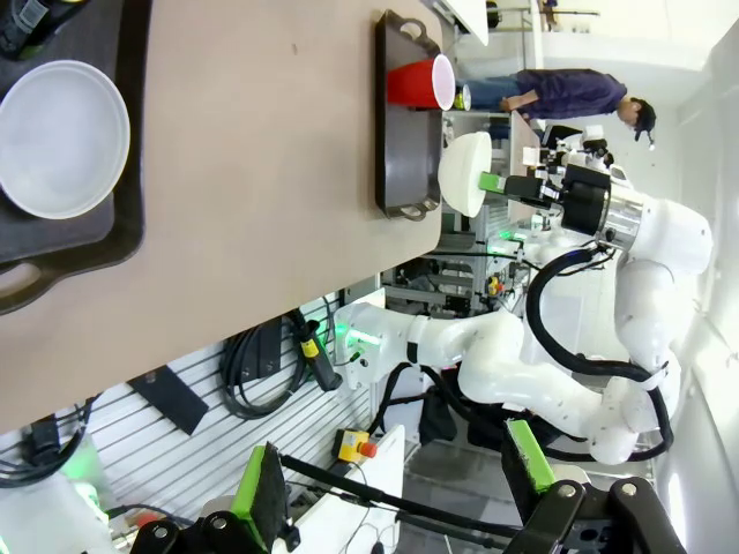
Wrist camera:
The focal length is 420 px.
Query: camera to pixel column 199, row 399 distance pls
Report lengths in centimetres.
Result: 59.0 centimeters
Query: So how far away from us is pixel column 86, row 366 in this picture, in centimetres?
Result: 32.9 centimeters
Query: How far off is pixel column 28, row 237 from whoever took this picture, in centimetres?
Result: 25.6 centimeters
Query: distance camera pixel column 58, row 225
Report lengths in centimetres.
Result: 28.3 centimeters
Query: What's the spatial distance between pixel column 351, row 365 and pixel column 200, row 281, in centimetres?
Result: 53.2 centimeters
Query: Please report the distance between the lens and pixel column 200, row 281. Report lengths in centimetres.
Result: 46.9 centimeters
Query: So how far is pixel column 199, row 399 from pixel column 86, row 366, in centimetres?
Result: 27.9 centimeters
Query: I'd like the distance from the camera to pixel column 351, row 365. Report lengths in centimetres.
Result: 93.8 centimeters
